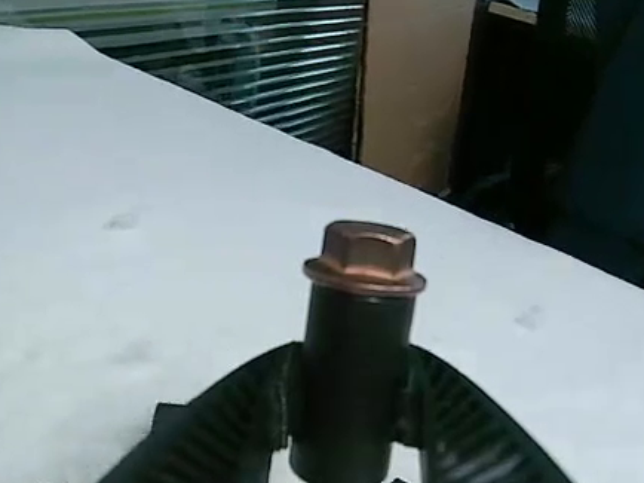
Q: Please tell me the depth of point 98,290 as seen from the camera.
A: Approx. 34.8 cm.
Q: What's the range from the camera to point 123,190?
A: Approx. 44.7 cm.
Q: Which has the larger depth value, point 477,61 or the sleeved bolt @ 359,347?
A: Point 477,61.
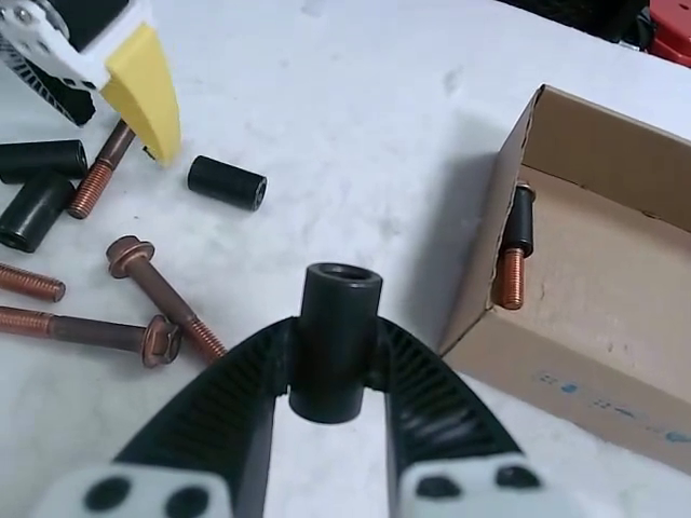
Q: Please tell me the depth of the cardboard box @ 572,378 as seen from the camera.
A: Approx. 18.3 cm.
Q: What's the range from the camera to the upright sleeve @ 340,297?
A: Approx. 11.2 cm.
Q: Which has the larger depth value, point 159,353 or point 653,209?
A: Point 653,209.
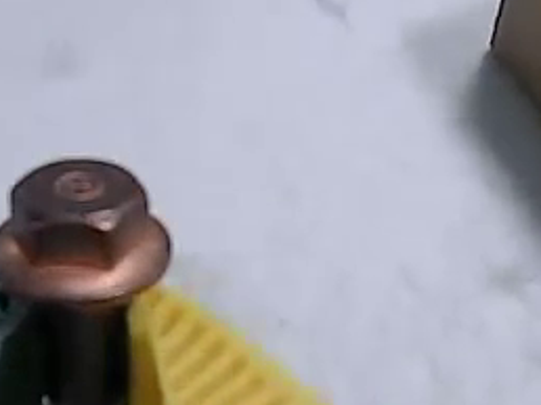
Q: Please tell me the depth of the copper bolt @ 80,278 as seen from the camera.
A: Approx. 10.9 cm.
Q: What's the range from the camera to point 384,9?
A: Approx. 38.2 cm.
